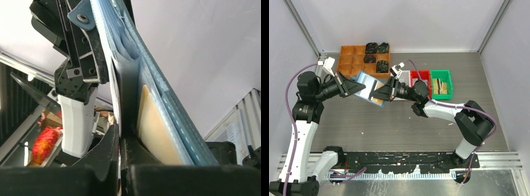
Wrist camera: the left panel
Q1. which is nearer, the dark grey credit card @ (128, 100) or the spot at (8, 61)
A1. the dark grey credit card @ (128, 100)

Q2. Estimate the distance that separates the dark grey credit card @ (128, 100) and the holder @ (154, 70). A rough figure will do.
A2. 3 centimeters

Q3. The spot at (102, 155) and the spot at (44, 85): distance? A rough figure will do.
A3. 80 centimeters

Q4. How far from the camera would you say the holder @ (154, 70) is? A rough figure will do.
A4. 8 centimeters

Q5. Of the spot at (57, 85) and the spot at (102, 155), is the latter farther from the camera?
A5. no

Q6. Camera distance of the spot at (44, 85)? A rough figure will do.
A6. 82 centimeters

